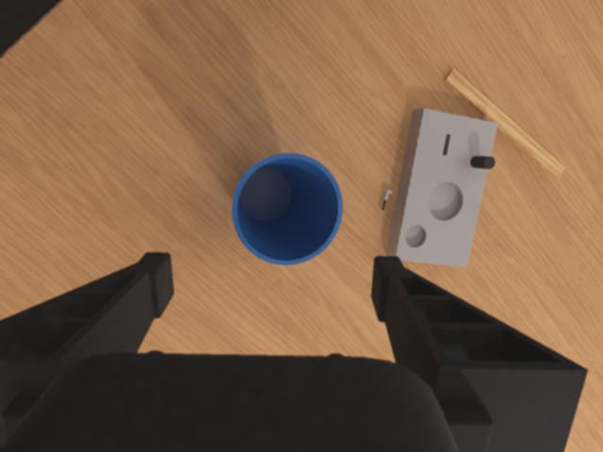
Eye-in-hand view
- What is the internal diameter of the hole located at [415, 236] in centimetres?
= 2.0
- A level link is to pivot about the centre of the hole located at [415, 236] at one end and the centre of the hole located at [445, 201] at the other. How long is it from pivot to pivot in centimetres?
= 4.0
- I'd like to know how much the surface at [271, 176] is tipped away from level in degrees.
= 0
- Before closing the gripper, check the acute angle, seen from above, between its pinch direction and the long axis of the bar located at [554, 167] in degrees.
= 33
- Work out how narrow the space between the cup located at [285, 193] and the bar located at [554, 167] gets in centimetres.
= 15.6
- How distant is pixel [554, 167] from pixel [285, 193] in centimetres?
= 26.0
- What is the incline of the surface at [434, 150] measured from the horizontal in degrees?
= 0
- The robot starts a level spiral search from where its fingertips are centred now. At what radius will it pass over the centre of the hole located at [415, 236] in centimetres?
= 15.8
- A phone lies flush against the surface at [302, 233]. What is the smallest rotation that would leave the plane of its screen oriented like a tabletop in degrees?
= 83
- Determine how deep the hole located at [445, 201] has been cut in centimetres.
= 0.8
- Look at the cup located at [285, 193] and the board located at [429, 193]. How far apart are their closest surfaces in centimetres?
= 8.9
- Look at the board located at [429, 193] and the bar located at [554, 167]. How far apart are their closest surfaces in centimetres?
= 0.5
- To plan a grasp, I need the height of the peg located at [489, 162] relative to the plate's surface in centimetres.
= 1.8
